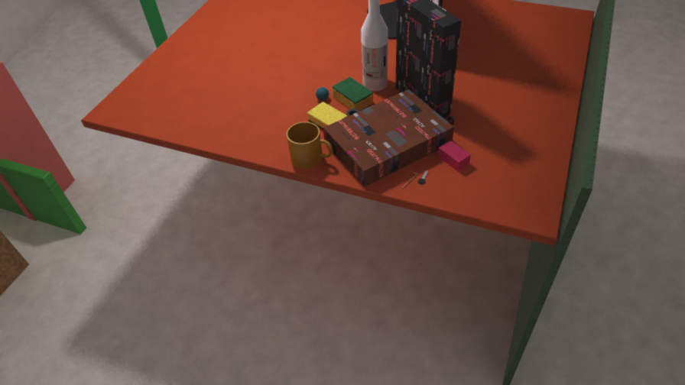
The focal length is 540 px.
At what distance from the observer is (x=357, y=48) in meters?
1.801

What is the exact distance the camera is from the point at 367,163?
4.436 feet

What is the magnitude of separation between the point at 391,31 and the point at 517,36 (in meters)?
0.418

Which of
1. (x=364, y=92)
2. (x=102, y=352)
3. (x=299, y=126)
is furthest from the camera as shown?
(x=102, y=352)

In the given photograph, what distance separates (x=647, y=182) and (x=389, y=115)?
61.30 inches

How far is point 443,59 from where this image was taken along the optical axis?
1.382 m

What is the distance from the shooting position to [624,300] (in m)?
2.027

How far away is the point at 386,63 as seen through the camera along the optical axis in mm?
1590

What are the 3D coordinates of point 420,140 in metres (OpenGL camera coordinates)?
(0.202, 0.133, -1.397)

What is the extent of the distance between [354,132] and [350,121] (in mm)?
48

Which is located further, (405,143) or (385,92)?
(385,92)

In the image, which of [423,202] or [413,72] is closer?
[423,202]

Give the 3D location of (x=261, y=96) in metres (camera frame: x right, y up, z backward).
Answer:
(-0.247, 0.294, -1.656)

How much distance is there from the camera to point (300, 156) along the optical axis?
4.606 ft

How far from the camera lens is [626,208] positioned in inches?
91.34

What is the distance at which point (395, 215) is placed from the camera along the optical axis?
2368mm

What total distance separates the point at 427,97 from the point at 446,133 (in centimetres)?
14.1
